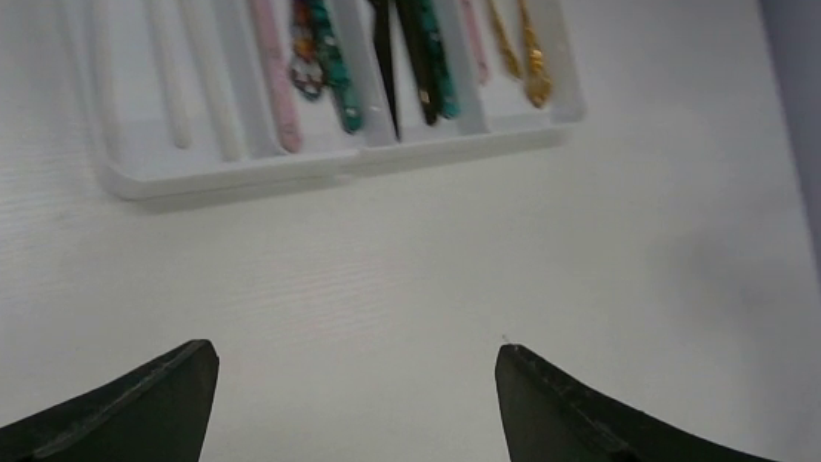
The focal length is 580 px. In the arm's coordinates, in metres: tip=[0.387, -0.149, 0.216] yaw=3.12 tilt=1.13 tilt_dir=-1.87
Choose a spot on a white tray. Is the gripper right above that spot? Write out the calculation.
White tray: pixel (114, 94)
Where the gripper would land: (191, 372)
Offset right in the image: about -0.051 m
Offset up in the image: about 0.147 m
Image right, in the arm's axes = (cos(yaw), sin(yaw)) = (cos(3.12), sin(3.12)) = (-1.000, 0.022)
Image up, in the arm's axes = (-sin(yaw), cos(yaw)) = (-0.022, -1.000)
Move = offset right * image right + offset up * image up = -0.051 * (-1.000, 0.022) + 0.147 * (-0.022, -1.000) = (0.048, -0.148) m
Goal = tip + move = (0.387, -0.149) + (0.048, -0.148) = (0.435, -0.297) m
Length of the move = sqrt(0.048^2 + (-0.148)^2) = 0.156 m
Lined up (within 0.02 m)? 0.156 >= 0.02, so no
